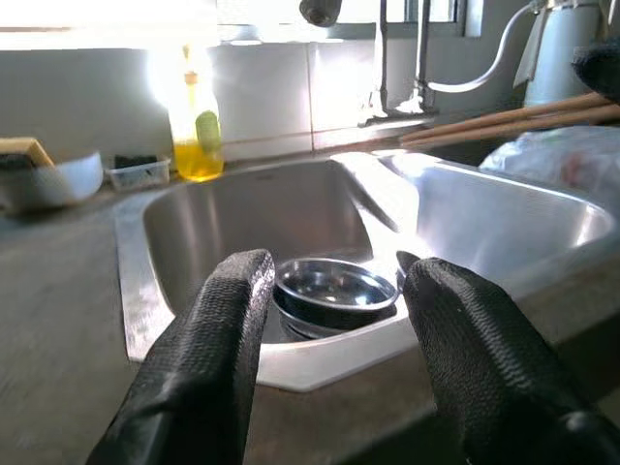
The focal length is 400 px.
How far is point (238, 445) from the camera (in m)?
0.067
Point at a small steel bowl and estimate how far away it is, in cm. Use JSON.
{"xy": [327, 293], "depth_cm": 54.8}
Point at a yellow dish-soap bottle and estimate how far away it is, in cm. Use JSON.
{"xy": [195, 115], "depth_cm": 56.8}
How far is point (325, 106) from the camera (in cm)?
73.1
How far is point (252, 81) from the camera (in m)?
0.657
